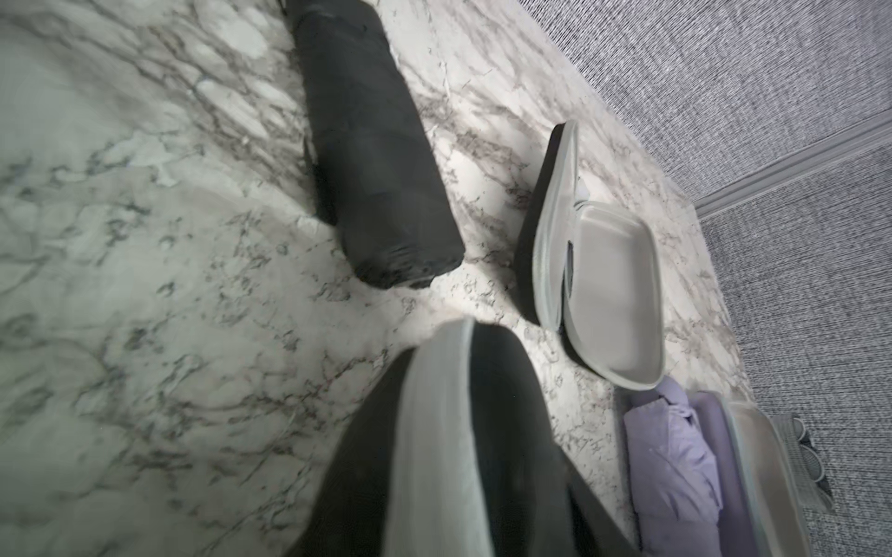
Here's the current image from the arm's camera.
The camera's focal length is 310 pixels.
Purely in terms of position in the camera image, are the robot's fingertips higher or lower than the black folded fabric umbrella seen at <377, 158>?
The robot's fingertips are lower in the camera image.

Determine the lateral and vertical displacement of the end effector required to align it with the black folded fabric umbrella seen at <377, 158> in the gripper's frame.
Move the gripper 3.4 cm left and 7.2 cm up.

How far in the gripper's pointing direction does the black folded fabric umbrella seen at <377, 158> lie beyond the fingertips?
That'd be 8.3 cm.

